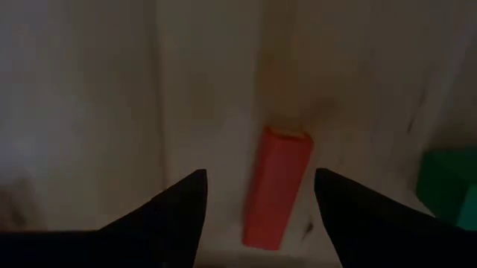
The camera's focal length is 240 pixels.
Q1. Which side is the red block @ (285, 146) on compared to the green block @ (446, 190) in the image, right or left?
A1. Left

Q2. Can you tell me whether the gripper should move up or down in the image to get closer to the red block @ (285, 146)?
A2. Up

Q3. Up or down in the image: which way must the green block @ (446, 190) move to reach the red block @ (285, 146)?
A3. Up

